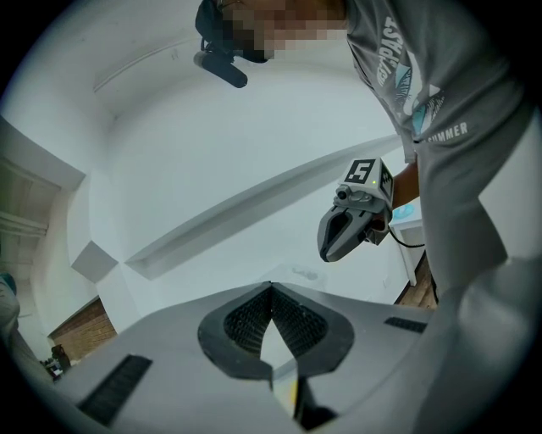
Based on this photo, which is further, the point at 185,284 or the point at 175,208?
the point at 185,284

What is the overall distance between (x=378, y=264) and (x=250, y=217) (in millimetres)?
1066

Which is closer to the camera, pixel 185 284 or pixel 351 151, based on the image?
pixel 185 284

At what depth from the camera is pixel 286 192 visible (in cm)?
83.9

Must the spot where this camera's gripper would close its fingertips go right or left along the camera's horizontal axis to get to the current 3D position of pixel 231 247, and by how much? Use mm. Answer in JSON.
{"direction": "left", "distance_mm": 240}

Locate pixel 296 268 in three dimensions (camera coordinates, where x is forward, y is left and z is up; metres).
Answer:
(0.752, -0.158, -0.307)

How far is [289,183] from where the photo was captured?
0.856 metres

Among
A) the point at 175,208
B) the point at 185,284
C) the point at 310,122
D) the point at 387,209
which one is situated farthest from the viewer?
the point at 310,122

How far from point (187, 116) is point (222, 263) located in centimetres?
98.4

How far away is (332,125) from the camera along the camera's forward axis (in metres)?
0.783

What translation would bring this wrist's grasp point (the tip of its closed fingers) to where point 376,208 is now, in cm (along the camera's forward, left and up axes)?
(5.8, -15.8, 6.9)

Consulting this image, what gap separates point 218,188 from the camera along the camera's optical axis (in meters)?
0.596

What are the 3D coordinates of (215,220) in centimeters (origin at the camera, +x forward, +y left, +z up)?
(73.2, 33.4, -1.3)

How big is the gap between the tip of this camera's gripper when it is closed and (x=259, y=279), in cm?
68.2

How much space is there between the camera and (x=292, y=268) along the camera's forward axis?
74.7 cm

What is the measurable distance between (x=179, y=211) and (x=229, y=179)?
0.293 metres

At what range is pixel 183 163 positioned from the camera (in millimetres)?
579

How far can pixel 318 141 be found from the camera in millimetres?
743

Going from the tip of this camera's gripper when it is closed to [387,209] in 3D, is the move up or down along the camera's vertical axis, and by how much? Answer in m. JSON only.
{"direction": "up", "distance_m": 0.068}

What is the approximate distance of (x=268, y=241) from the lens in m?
0.761

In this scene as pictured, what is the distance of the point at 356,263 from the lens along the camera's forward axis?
796 mm

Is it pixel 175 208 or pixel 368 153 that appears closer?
pixel 175 208

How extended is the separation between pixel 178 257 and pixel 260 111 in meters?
1.062

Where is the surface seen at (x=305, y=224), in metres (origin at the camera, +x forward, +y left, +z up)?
(0.815, -0.222, -0.037)

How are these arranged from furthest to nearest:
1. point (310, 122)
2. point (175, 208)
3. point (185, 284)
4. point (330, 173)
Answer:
point (330, 173)
point (310, 122)
point (185, 284)
point (175, 208)

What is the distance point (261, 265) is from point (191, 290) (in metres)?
0.452

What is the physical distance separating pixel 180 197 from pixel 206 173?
17.9cm
